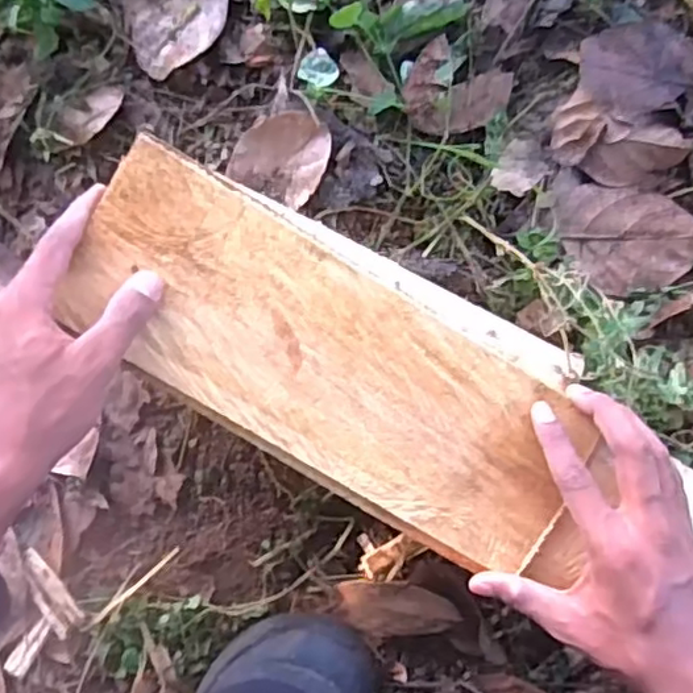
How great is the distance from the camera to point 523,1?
48.6 cm

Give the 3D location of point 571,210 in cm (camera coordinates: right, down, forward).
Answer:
(14.9, -9.1, 49.1)

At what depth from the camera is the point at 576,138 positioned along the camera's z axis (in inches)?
19.08

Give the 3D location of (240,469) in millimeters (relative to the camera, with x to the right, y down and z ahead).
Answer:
(-74, 85, 520)

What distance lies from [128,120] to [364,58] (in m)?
0.16

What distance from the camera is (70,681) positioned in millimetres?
522

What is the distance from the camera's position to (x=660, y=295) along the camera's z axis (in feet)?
1.62

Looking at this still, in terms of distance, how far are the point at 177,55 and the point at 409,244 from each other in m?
0.20

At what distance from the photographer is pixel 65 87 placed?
0.49 m

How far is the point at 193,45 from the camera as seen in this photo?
0.49 m

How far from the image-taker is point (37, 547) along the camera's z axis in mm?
518

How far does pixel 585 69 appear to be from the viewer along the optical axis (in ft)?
1.55

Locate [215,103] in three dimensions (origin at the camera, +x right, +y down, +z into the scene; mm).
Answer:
(-89, -166, 504)

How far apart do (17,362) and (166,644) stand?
0.26 metres

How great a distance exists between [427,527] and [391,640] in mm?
133

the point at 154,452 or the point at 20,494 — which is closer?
the point at 20,494

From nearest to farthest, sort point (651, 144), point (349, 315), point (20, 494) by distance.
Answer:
point (20, 494) → point (349, 315) → point (651, 144)

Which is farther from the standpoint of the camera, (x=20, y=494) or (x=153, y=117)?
(x=153, y=117)

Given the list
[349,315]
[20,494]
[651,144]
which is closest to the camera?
[20,494]

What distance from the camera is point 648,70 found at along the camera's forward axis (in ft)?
1.56

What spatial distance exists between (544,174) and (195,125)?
0.24 meters

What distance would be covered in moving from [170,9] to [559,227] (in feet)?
0.99

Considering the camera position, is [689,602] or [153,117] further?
[153,117]
